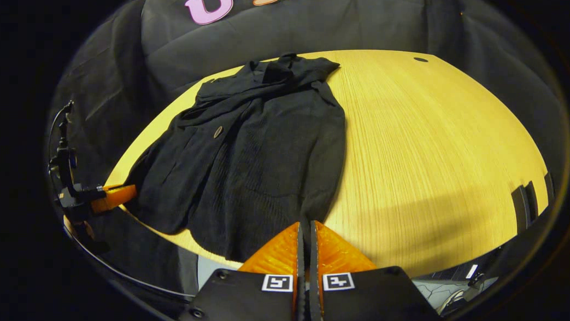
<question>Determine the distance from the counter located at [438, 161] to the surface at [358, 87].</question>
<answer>approx. 25.2 cm</answer>
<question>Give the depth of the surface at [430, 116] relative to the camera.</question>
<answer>approx. 22.1 cm</answer>
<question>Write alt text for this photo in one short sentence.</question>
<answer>Orange-tipped robot grippers reach toward a rumpled black garment on a light wood-grain table.</answer>
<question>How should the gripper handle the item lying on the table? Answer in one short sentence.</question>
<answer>Pinch the cloth gently by its edge and move it slowly so it doesn't bunch up.</answer>
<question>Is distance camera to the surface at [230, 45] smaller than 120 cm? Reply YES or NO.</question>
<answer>YES</answer>
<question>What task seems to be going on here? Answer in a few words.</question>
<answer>Folding or straightening a garment</answer>
